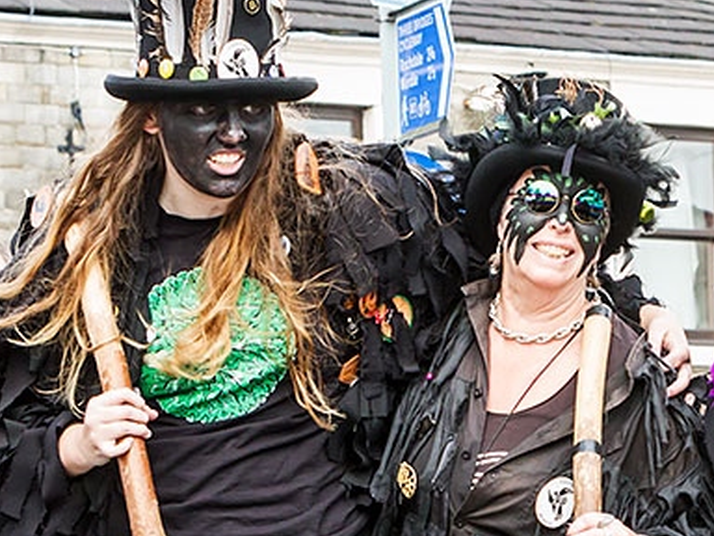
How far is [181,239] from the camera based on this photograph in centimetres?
724

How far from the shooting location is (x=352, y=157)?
7500mm

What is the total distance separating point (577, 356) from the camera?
272 inches

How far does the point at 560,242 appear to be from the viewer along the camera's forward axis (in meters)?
6.96

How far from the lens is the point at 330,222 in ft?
23.9

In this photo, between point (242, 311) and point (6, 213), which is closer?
point (242, 311)

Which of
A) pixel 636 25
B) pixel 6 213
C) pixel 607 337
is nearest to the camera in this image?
pixel 607 337

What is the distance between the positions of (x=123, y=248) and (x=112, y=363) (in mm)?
390

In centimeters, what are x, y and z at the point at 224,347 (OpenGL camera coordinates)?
(-28, -16, -694)

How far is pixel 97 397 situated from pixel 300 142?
86cm

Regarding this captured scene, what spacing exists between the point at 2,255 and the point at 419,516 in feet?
11.4

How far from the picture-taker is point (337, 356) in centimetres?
718

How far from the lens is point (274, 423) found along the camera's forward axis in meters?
6.98

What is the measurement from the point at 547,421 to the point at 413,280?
59 cm

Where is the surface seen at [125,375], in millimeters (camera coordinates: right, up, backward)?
(-479, -221, -6915)

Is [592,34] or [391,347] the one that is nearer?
[391,347]

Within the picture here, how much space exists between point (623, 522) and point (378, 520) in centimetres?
57

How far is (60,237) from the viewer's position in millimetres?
7338

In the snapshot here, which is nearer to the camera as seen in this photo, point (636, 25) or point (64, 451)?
point (64, 451)

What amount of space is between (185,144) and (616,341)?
3.26ft

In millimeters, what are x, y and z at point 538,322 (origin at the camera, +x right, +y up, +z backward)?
(381, -115, -7006)

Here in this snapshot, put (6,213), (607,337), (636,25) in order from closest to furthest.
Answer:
(607,337) < (6,213) < (636,25)

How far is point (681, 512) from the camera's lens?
6829 mm
